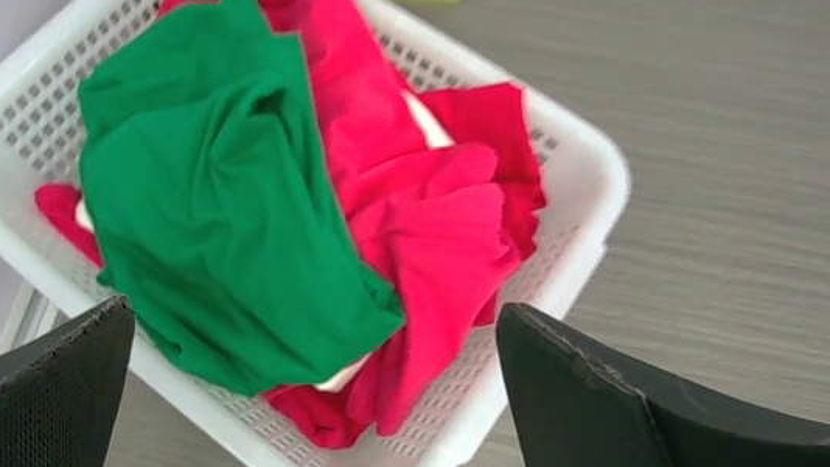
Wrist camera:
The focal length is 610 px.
**If the bright green t-shirt @ <224, 201> gets towed away from the middle of the image, which side goes first, left or right?**
left

**To bring the bright green t-shirt @ <224, 201> to the middle of the view, should the image content be dragged left or right?**
right

